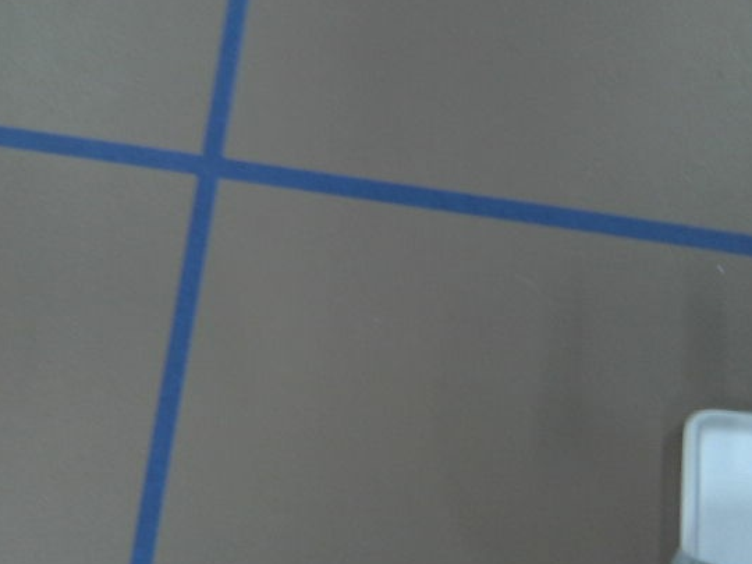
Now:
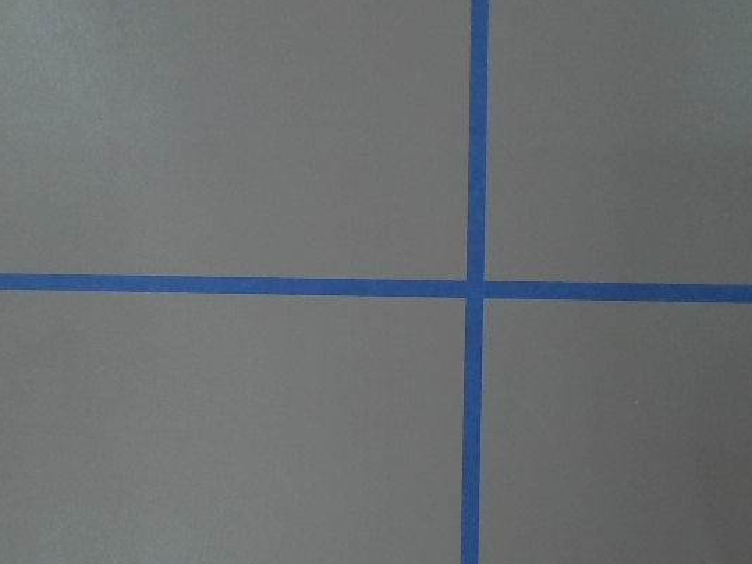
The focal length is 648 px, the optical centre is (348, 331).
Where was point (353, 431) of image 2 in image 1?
[44, 317]
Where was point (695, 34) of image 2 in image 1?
out of view
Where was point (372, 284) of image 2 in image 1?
[99, 150]
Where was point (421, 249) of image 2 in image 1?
[161, 118]
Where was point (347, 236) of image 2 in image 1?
[80, 92]
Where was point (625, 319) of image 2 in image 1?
[381, 225]
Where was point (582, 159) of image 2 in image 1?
[357, 44]
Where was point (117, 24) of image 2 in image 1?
out of view
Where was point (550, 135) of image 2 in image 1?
[326, 14]
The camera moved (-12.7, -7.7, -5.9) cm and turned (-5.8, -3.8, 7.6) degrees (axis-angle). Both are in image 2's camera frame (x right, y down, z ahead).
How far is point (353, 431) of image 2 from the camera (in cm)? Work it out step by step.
In image 1: (44, 317)
Lens distortion: small
Without the rotation = (44, 317) rotated by (5.8, 3.8, -7.6) degrees = (90, 289)
Disparity in x = 90 - 353 = -263 px
Pixels from centre = 90 - 348 = -258 px
Depth = (focal length · move right - pixels from centre · move ahead) / disparity = (648 · (-12.7) - (-258) · (-5.9)) / (-263) = (-8229.6 - 1522.2) / (-263) = -9751.8 / (-263) = 37.1 cm
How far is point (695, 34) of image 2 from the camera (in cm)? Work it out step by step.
In image 1: out of view, so can't triangulate
Depth by eye ≈ 35.7 cm
